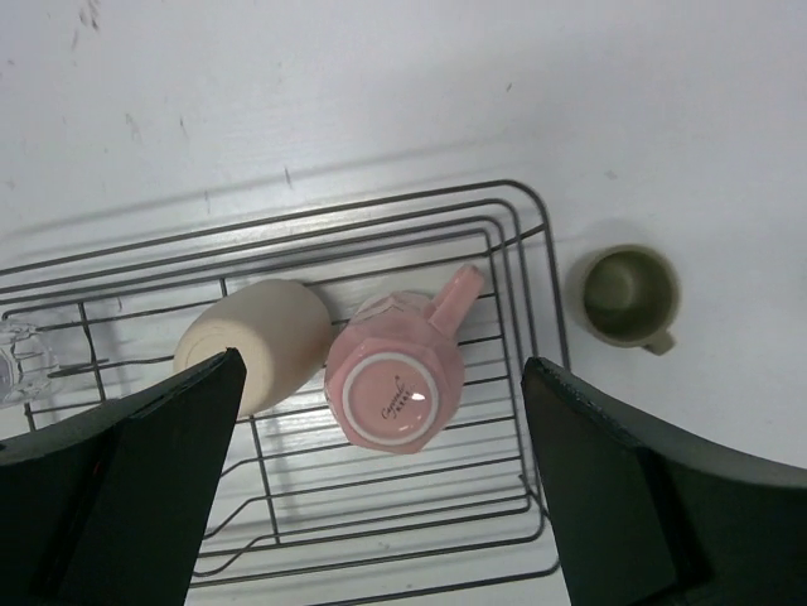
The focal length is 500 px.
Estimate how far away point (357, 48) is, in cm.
35.6
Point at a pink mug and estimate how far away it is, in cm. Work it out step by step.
Location: (396, 369)
Endpoints: (336, 339), (463, 365)
Apparent size = √((463 - 336)² + (365 - 339)²) = 130 px
True size ≈ 6.9 cm
Distance = focal length · true size / apparent size = 500 · 6.9 / 130 = 26.5 cm
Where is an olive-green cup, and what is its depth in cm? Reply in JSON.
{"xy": [623, 289], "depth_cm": 35.4}
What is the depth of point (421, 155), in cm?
36.2
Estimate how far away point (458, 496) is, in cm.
38.7
